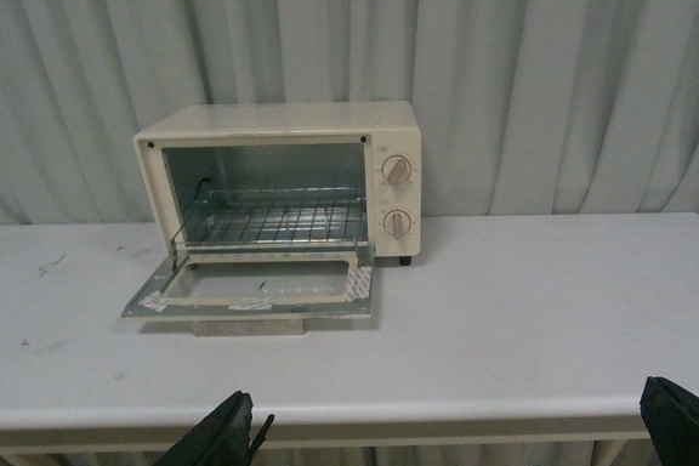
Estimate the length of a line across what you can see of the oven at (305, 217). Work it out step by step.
Real size ≈ 35.1 cm
Opposite edges: (155, 217), (420, 217)
Apparent size = 420 − 155 = 265 px
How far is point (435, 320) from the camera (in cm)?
58.4
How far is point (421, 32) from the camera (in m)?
0.679
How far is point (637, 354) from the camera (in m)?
0.522
